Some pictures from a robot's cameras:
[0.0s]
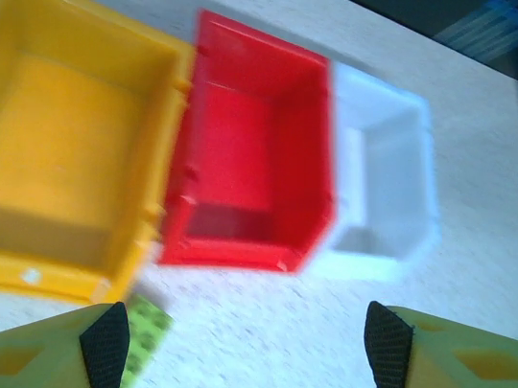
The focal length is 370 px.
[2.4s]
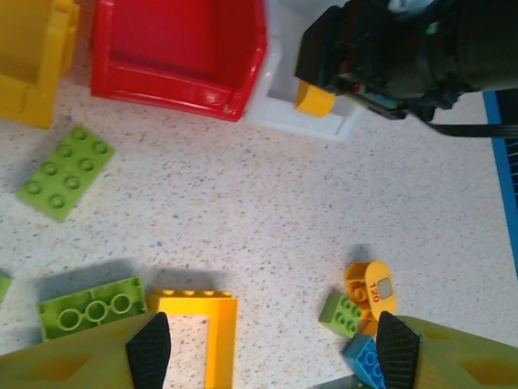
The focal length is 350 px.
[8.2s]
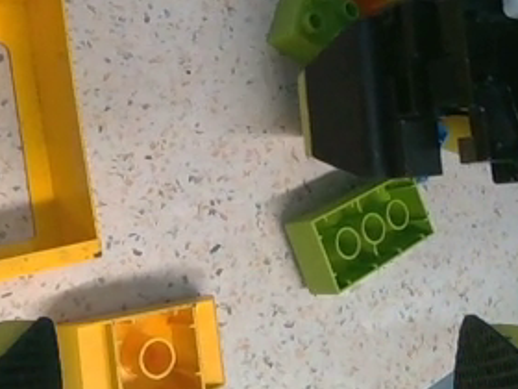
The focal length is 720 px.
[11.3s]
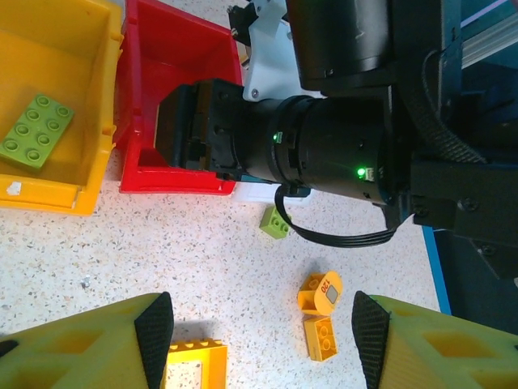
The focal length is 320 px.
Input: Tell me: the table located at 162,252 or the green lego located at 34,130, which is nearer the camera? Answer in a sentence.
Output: That would be the green lego.
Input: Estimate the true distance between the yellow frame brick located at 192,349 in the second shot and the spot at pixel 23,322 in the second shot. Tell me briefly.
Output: Approximately 11.9 centimeters.
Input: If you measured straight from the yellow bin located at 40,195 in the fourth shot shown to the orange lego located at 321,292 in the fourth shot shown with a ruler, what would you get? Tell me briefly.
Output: About 32.2 centimeters, straight-line.
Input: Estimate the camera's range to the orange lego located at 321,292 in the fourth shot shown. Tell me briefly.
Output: 40.3 centimeters or so.
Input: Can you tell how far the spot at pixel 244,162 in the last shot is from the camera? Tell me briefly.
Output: Maybe 21.7 centimeters.
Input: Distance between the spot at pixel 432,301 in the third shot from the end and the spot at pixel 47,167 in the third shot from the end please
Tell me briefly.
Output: Around 44.4 centimeters.
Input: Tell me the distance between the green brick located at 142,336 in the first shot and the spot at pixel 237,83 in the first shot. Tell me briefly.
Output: Best guess: 22.4 centimeters.
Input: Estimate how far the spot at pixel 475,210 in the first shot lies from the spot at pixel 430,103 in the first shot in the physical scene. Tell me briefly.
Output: Around 16.2 centimeters.
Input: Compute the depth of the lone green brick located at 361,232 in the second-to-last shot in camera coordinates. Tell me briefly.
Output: 31.1 centimeters from the camera.
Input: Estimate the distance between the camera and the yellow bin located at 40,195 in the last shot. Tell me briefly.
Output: Estimated at 23.8 centimeters.
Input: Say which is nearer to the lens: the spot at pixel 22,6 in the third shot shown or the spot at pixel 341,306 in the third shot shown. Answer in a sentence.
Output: The spot at pixel 22,6 in the third shot shown is closer.
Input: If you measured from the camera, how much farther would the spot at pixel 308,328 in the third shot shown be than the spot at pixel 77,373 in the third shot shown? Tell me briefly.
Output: 7.3 centimeters.
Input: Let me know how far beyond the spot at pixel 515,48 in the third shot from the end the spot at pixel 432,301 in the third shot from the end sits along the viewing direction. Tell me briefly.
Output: 27.1 centimeters farther.
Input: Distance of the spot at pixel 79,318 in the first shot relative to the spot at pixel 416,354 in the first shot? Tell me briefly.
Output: 6.8 centimeters or so.
